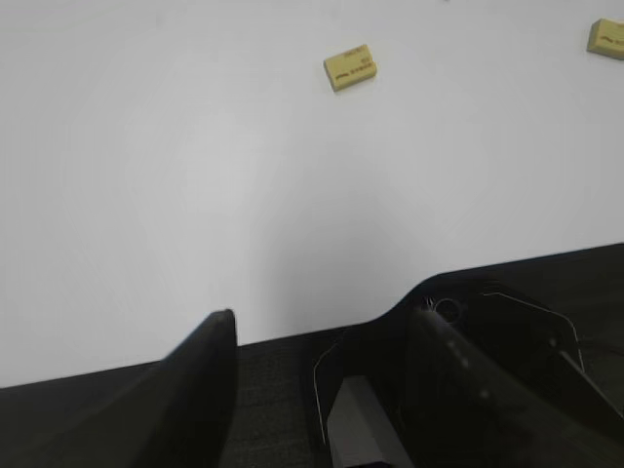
The horizontal offset in the image from the tool tip to the small yellow eraser at pixel 607,33 is 8.1 inches to the right.
In the wrist camera image, the vertical offset of the small yellow eraser at pixel 607,33 from the gripper's pointing line is 2.9 inches up.
Ignoring sideways offset, the small yellow eraser at pixel 607,33 is ahead of the fingertips along the approach axis by 10.6 inches.
